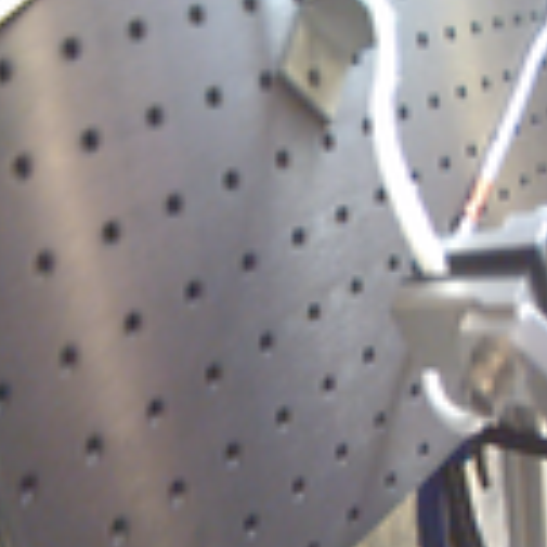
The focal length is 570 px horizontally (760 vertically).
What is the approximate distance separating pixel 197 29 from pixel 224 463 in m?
0.123

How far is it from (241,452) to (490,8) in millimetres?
239

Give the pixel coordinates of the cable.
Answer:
(403, 203)

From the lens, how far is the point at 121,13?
0.187 m

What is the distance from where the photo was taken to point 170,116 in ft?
0.651

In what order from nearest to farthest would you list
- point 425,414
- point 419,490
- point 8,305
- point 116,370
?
point 8,305, point 116,370, point 425,414, point 419,490

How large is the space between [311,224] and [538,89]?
0.204 m

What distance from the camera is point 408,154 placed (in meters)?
0.266

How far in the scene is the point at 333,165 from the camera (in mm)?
240

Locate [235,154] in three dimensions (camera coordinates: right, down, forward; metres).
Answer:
(-0.014, -0.034, 0.213)

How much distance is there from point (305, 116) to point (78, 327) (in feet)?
0.367

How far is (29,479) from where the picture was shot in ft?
0.563

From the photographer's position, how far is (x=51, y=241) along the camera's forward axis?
6.89 inches

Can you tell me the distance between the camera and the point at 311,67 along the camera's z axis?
229mm

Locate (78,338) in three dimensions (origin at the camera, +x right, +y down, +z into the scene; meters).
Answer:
(-0.064, 0.016, 0.180)

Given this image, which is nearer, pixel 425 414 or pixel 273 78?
pixel 273 78

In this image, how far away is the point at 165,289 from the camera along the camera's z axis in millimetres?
198

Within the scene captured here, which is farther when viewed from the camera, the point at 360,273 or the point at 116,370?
the point at 360,273
